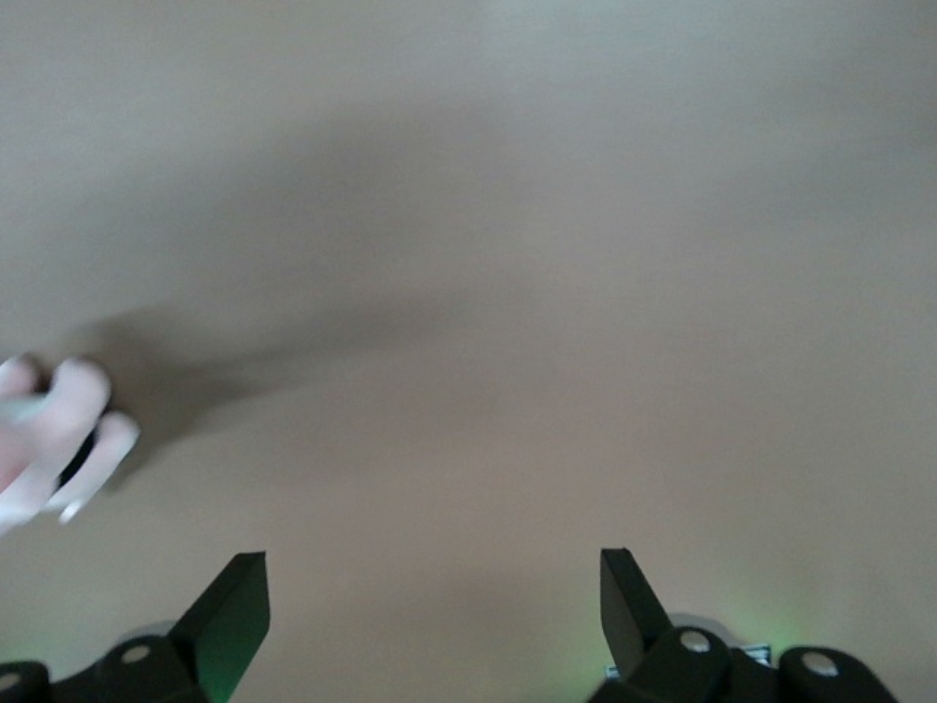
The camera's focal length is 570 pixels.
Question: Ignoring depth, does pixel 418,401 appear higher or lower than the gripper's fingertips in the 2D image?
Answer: higher

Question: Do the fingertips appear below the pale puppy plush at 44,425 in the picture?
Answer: yes

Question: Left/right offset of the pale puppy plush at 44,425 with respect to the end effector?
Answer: left: 29.9cm

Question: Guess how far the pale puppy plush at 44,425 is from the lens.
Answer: 41.0cm

